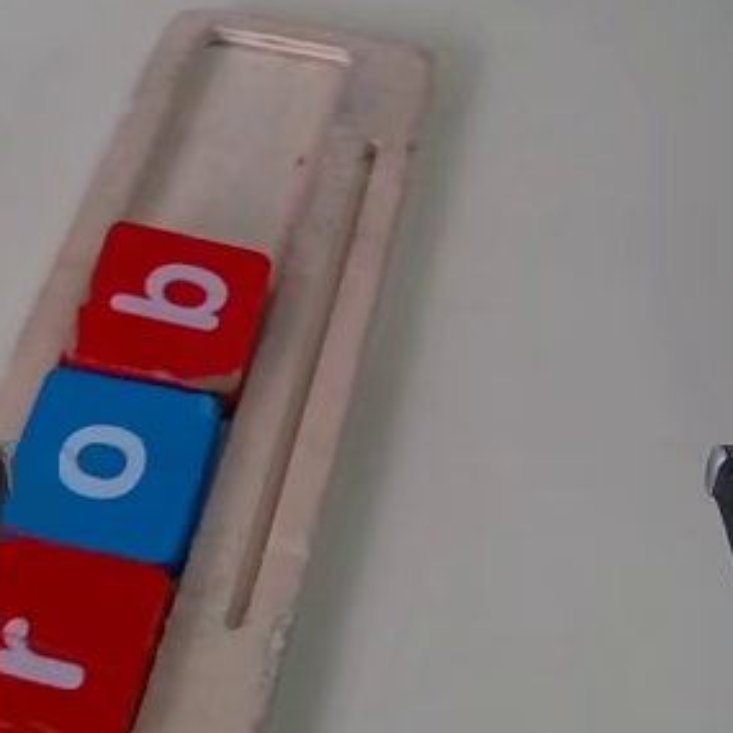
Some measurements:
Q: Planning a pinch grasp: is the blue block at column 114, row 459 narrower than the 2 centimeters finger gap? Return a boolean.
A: false
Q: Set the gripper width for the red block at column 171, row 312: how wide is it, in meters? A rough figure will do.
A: 0.03 meters
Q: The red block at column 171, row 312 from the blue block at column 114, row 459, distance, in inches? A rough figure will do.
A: 1 inch
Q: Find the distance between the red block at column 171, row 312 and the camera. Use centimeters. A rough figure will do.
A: 18 centimeters
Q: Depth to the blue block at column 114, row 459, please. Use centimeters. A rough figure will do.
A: 17 centimeters
